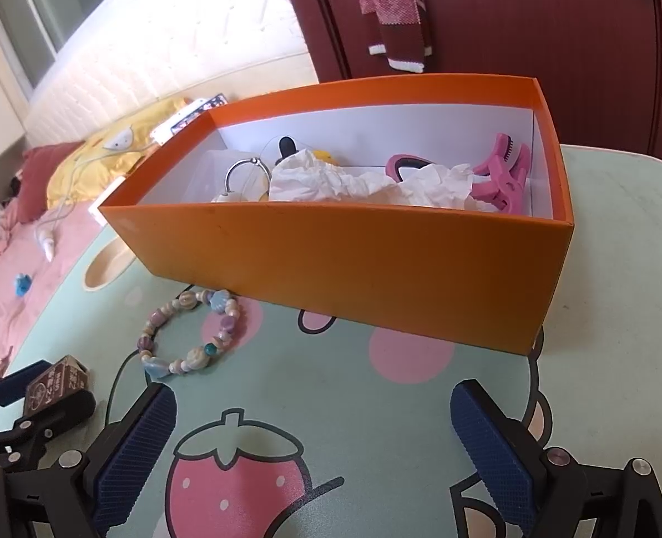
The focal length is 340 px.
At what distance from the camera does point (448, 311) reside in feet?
0.39

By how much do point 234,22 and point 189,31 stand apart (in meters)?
0.15

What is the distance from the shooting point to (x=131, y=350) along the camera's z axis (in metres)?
0.18

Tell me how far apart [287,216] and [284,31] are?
2.368 ft

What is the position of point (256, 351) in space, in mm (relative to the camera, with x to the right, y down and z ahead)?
(-35, 39, 155)

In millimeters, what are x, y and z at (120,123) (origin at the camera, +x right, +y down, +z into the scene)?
(-655, -472, 861)

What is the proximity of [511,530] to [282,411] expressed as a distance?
0.330ft

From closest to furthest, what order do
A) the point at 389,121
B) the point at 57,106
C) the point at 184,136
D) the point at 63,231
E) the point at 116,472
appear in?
the point at 116,472
the point at 389,121
the point at 184,136
the point at 63,231
the point at 57,106

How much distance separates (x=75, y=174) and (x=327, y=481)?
1003mm

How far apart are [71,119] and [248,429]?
1.62 m

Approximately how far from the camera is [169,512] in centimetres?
10.5

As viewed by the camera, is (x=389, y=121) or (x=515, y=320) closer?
(x=515, y=320)

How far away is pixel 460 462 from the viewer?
9.8 centimetres

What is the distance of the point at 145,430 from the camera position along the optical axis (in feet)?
0.25

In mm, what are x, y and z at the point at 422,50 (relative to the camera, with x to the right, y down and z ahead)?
(160, -375, 484)

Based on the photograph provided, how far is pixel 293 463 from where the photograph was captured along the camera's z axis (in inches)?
4.45

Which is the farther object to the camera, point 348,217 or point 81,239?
point 81,239

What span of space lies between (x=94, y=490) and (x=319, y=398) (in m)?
0.09

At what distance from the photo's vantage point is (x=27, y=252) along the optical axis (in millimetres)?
707

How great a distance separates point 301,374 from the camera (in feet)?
0.46

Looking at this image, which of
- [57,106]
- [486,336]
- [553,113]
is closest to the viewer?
[486,336]

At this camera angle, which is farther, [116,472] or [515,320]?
[515,320]

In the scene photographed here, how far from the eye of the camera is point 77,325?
8.48 inches
